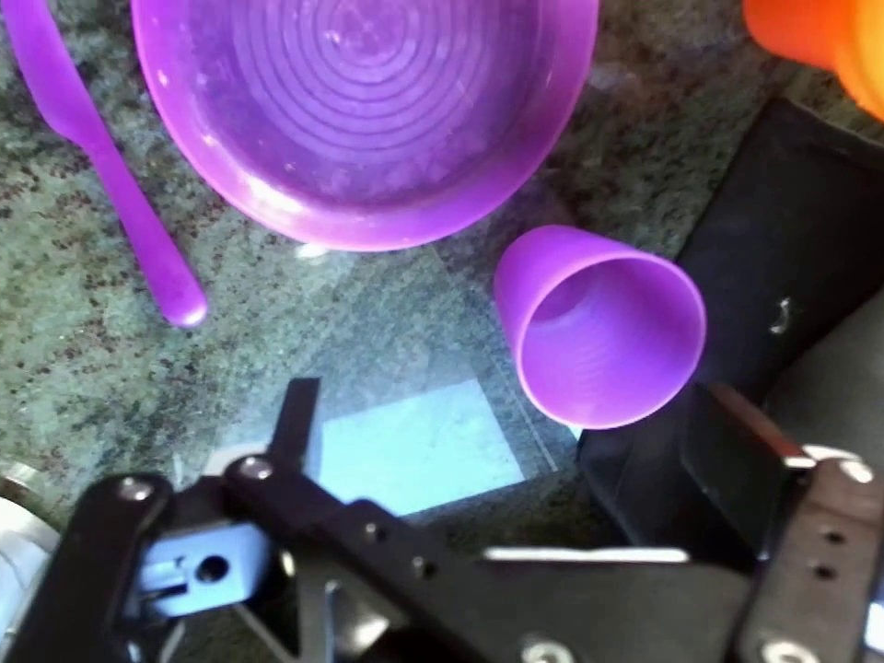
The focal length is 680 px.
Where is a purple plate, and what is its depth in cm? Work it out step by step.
Position in the image: (370, 120)
Edges: (165, 126), (564, 126)
Span in the image = 564 - 165 = 399 px
Actual span: about 17.0 cm
Depth = focal length * actual span / span in the image = 680 * 17.0 / 399 = 29.0 cm
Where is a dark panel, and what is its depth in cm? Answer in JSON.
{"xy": [810, 221], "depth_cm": 33.9}
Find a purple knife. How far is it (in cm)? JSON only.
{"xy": [102, 175], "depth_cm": 30.2}
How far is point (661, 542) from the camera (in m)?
0.367
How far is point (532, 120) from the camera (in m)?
0.302
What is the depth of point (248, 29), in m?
0.284
